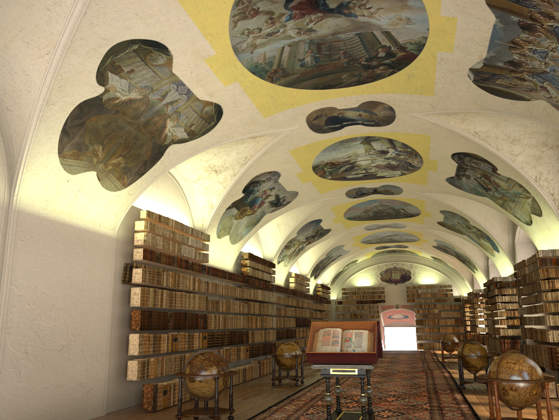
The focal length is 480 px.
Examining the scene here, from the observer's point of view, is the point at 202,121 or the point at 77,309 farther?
the point at 202,121

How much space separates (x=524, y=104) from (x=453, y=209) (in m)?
11.3

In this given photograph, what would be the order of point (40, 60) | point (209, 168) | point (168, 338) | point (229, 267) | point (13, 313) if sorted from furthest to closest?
1. point (229, 267)
2. point (209, 168)
3. point (168, 338)
4. point (13, 313)
5. point (40, 60)

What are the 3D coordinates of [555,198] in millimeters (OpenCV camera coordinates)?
(7625, -576, 13348)

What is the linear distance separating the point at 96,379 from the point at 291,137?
8160 mm

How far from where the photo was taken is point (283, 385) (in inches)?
621

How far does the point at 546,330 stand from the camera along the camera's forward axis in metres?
13.5

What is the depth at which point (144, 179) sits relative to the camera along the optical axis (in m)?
11.9

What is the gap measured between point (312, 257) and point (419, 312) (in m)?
11.9

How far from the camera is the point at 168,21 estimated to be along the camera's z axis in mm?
8395

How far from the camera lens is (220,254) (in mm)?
17775

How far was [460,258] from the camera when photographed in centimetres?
3091

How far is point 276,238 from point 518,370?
51.2ft

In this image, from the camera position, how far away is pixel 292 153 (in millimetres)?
15308

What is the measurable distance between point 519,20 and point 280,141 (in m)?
7.50

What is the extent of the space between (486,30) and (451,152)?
6.56 m

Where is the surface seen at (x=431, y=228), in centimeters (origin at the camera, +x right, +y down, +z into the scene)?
(838, 47, 2668)

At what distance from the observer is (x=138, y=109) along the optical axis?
10.0 meters

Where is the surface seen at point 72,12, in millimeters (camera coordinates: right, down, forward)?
(-3196, -3194, 7466)

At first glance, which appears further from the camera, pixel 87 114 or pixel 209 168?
pixel 209 168

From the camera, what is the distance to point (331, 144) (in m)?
15.2

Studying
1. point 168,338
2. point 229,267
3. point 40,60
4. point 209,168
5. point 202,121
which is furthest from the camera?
point 229,267
